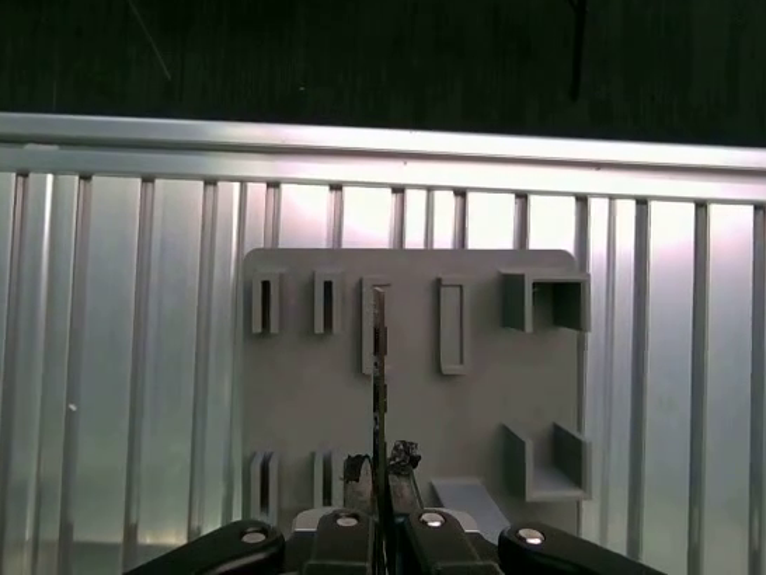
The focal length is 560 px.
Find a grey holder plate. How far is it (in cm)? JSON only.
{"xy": [484, 363], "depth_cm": 34.3}
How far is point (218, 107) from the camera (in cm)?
117.9
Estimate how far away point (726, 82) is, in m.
1.20
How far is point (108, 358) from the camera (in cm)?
34.4
